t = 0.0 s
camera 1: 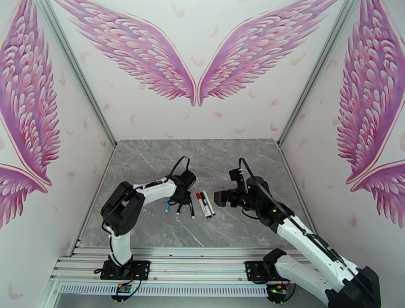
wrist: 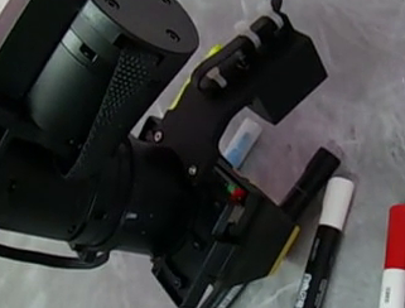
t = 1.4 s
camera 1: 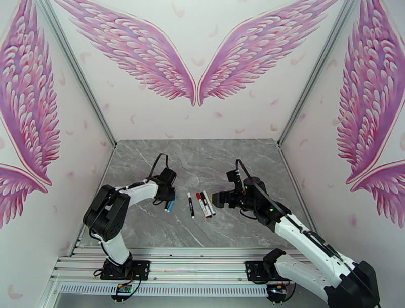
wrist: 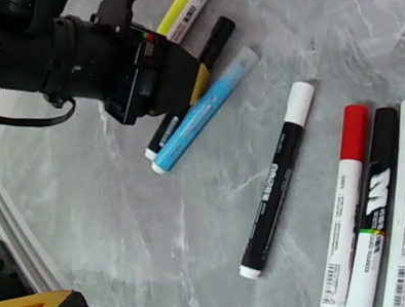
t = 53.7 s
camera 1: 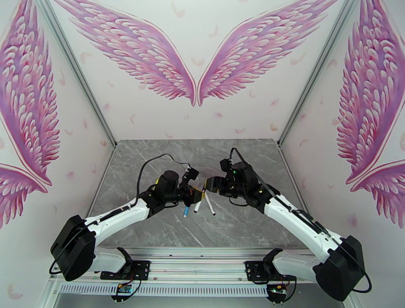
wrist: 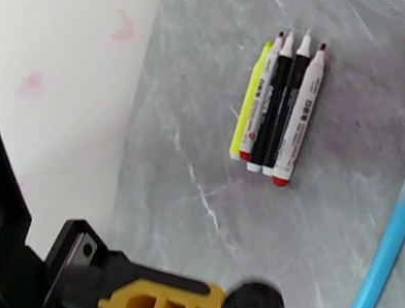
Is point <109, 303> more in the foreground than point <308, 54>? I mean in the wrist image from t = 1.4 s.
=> No.
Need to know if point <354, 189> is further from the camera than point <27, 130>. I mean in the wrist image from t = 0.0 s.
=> Yes.
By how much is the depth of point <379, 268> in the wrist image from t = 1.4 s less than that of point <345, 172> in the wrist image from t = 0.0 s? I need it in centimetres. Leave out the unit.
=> 10
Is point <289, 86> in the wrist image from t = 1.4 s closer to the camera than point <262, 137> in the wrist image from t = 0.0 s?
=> Yes.
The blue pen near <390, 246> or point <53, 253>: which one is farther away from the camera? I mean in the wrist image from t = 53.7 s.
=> blue pen near <390, 246>
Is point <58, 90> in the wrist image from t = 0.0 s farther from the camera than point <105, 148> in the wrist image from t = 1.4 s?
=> No.
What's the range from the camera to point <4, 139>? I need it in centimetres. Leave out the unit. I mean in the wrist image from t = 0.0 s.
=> 19
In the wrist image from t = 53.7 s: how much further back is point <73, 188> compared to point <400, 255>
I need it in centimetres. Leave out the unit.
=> 44
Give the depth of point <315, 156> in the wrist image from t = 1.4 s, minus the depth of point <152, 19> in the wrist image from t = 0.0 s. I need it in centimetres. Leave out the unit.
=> 11
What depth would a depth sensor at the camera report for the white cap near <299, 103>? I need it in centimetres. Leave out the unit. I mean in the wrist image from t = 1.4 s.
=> 31
